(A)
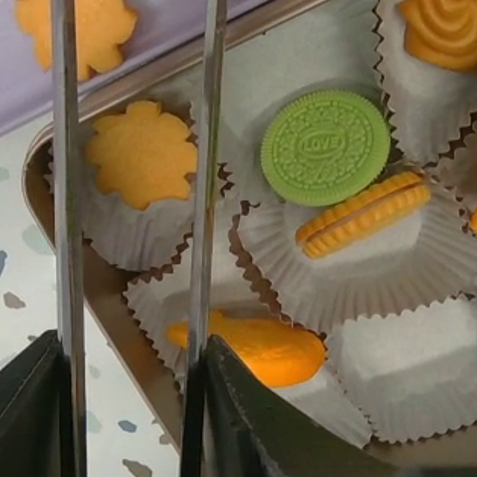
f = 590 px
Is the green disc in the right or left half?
right
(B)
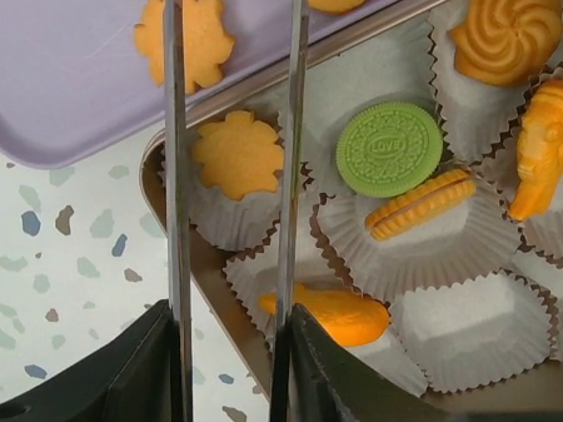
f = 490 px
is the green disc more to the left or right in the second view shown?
right
